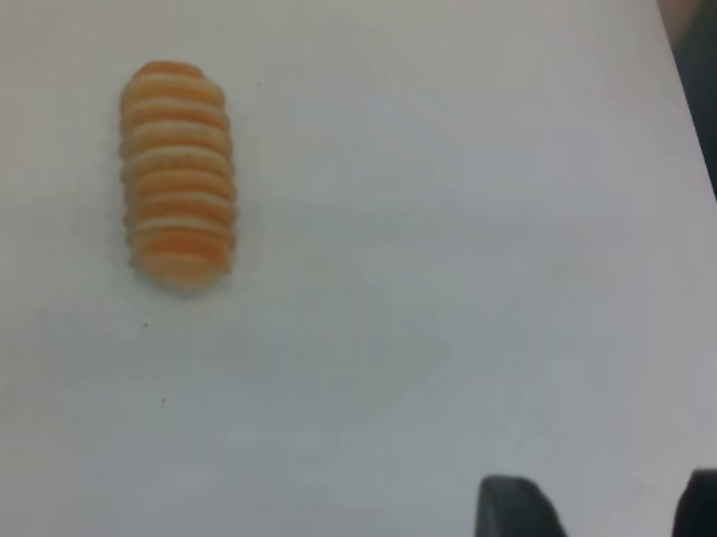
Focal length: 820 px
Operator: Please work out how wide the bread is. [millimeters]
Robot: Looks like 63 millimeters.
